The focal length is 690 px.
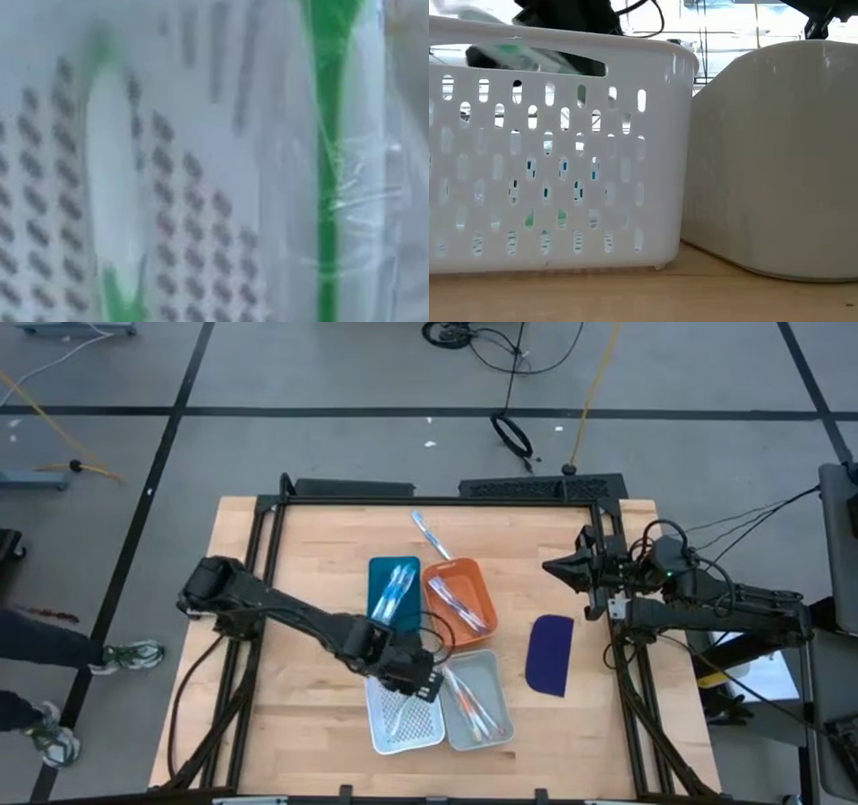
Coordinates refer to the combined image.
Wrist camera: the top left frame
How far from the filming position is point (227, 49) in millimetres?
198

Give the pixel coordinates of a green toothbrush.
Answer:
[328,185]

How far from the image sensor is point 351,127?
97 mm

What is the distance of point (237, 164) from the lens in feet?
0.67

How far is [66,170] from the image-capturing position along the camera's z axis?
0.19 m

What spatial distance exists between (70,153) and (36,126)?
0.01 m

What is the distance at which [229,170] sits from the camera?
204 mm

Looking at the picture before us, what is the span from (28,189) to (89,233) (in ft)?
0.07

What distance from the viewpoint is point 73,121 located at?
191 mm

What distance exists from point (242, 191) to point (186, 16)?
0.05m

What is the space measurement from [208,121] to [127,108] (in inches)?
0.90

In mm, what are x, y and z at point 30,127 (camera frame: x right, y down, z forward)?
(-48, -8, 188)

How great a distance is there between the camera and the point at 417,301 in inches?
9.30

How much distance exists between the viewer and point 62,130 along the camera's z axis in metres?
0.19

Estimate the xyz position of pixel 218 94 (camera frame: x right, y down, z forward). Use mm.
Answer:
(2, -18, 200)
